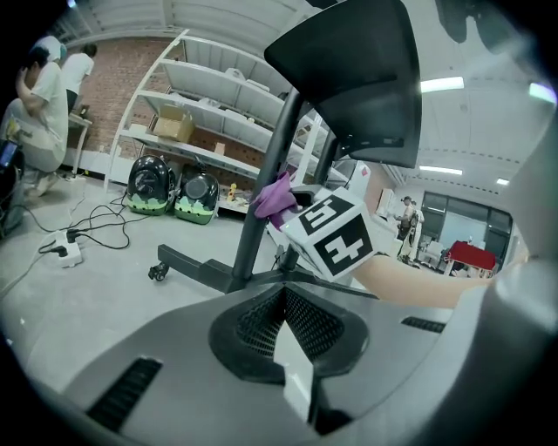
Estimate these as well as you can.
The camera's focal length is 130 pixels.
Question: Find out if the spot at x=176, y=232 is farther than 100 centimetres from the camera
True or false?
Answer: False.

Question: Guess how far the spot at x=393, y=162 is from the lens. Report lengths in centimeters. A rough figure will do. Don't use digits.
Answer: Thirty-five centimetres.

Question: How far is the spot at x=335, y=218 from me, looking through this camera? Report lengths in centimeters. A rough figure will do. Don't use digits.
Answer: Eleven centimetres.

